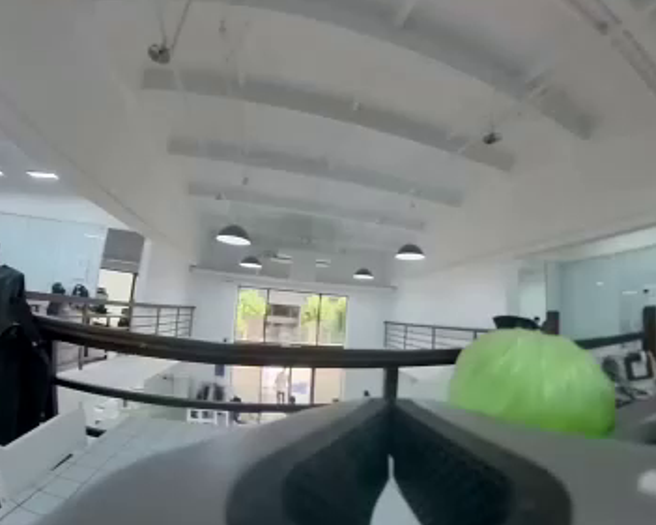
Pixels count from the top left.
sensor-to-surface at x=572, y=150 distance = 2.92 m
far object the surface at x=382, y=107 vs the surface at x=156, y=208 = the surface at x=156, y=208
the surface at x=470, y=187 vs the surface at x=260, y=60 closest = the surface at x=260, y=60
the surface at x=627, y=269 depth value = 3.26 m
